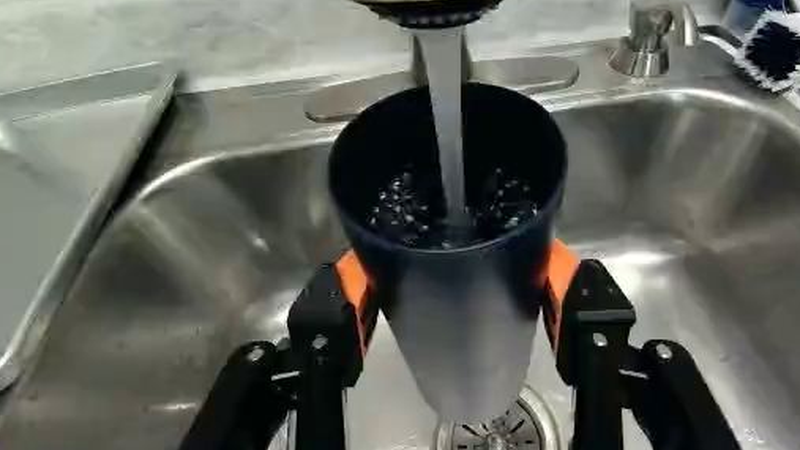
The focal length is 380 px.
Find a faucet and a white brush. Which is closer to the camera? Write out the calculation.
Faucet: at (639, 56), depth ~ 35.2 cm
White brush: at (791, 51), depth ~ 29.7 cm
Comparison: 29.7 < 35.2
Closer to the camera: white brush
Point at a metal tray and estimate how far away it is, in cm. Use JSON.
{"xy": [37, 161], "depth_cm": 34.2}
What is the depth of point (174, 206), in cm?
30.6
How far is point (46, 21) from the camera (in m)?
0.346
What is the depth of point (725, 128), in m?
0.331
